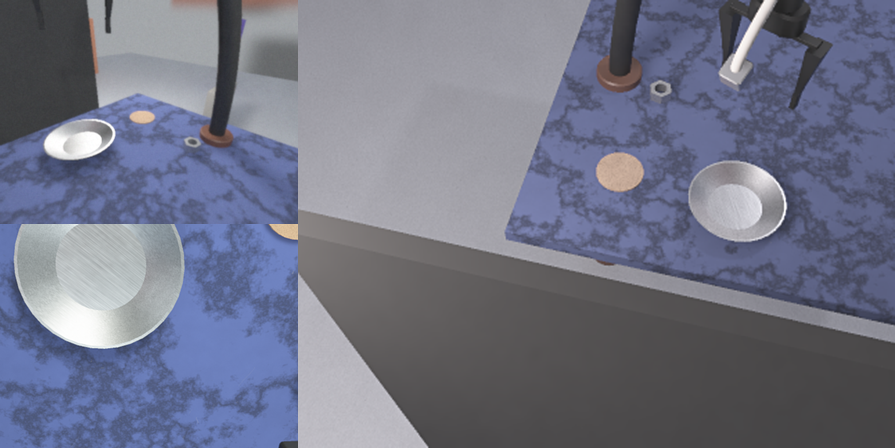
What's the range from the camera to the plate at (x=99, y=271)?
(A) 83 mm (B) 171 mm (C) 350 mm (D) 717 mm
C

Is the surface at (x=95, y=240) nearer to the camera than the surface at (x=40, y=384), or the other way round?
(A) the surface at (x=40, y=384) (B) the surface at (x=95, y=240)
B

Depth estimate for the surface at (x=231, y=319), please.
(A) 2628 mm (B) 1384 mm (C) 384 mm (D) 729 mm
C

the camera and the surface at (x=43, y=303) less than 820 mm apart?
(A) No (B) Yes
B

dist the plate at (x=99, y=271) to the surface at (x=231, y=319)?
(A) 957 mm (B) 156 mm (C) 286 mm (D) 523 mm
B

Checking: how far is the surface at (x=95, y=240) from the surface at (x=161, y=386)?
(A) 131 mm (B) 272 mm (C) 391 mm (D) 189 mm
D

